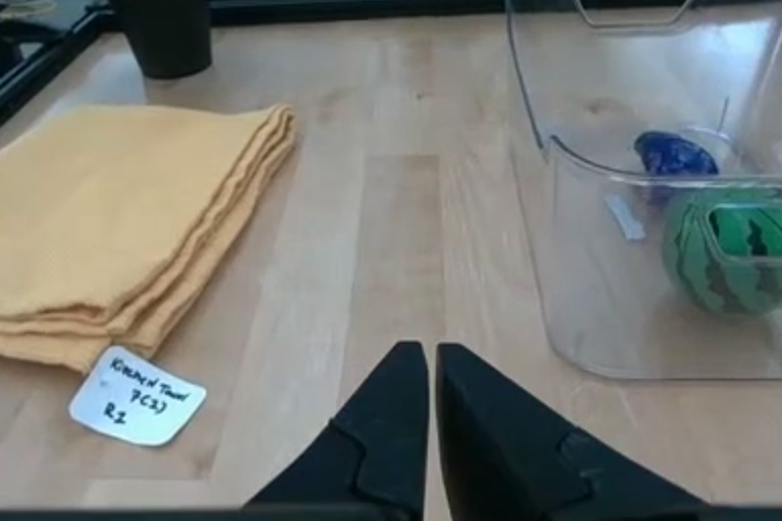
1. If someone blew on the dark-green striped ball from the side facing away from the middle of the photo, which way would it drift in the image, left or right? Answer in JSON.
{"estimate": "left"}
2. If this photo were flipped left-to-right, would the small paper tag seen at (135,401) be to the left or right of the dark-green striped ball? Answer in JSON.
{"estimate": "right"}
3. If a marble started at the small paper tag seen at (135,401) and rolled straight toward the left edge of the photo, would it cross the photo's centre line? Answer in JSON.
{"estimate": "no"}
